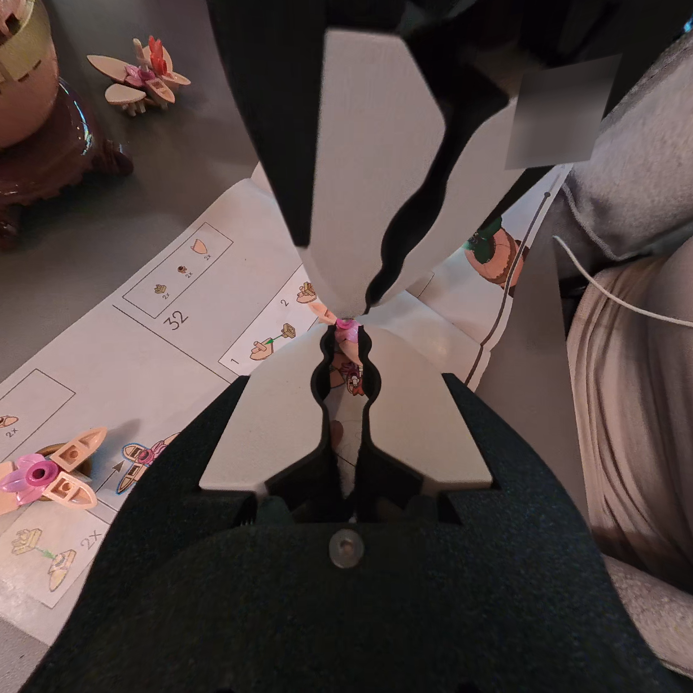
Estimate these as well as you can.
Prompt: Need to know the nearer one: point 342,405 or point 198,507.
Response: point 198,507

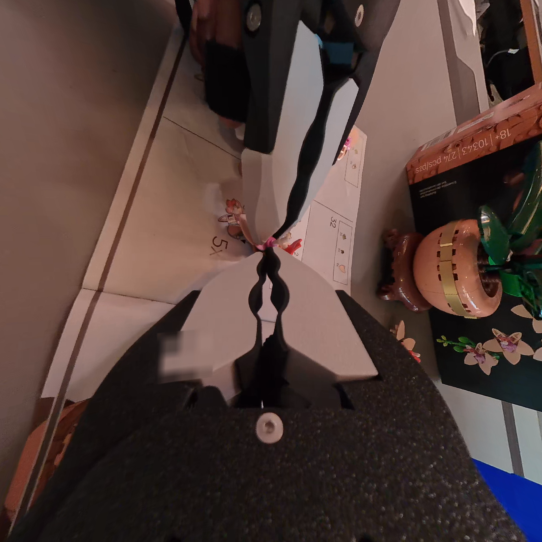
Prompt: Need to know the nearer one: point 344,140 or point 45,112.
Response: point 45,112

